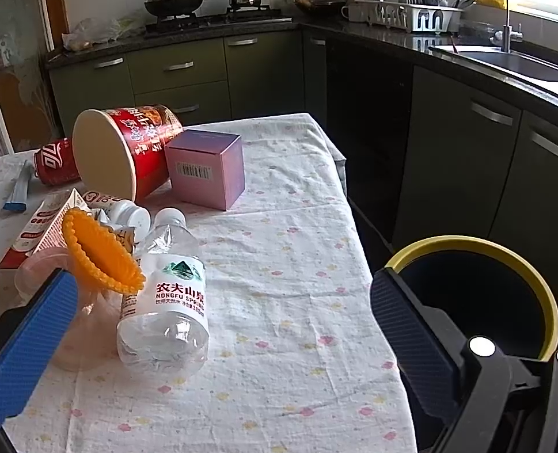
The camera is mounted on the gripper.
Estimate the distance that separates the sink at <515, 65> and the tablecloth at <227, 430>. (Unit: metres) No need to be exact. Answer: I'd say 1.19 metres.
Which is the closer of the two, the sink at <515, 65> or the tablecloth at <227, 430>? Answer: The tablecloth is closer to the camera.
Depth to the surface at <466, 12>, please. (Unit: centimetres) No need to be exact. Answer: I'd say 113 centimetres.
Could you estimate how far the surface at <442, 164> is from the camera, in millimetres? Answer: The camera is 899 millimetres from the surface at <442, 164>.
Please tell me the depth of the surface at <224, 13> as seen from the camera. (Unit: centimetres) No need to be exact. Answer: The surface at <224, 13> sits about 182 centimetres away.
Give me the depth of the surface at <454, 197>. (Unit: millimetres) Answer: The depth is 883 millimetres.
